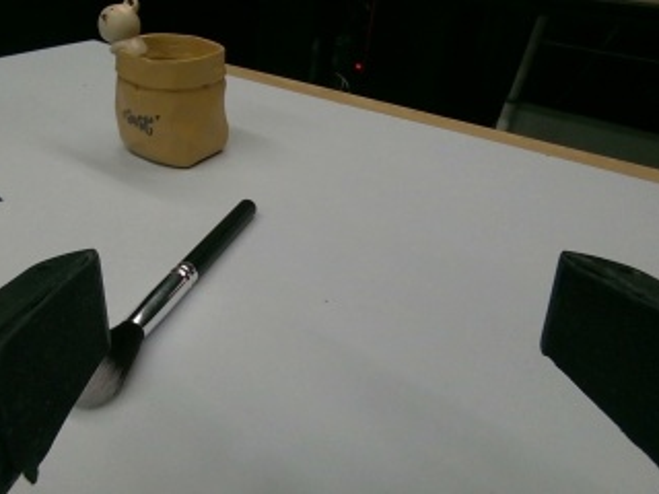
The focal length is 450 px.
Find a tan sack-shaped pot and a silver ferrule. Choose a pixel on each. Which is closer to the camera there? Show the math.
Tan sack-shaped pot: pixel (171, 97), depth: about 29.8 cm
Silver ferrule: pixel (178, 278), depth: about 21.3 cm
Compare the depths: 21.3 < 29.8
Answer: silver ferrule
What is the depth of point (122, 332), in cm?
18.0
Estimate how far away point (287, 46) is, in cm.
145.3
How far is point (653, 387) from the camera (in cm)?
6.8
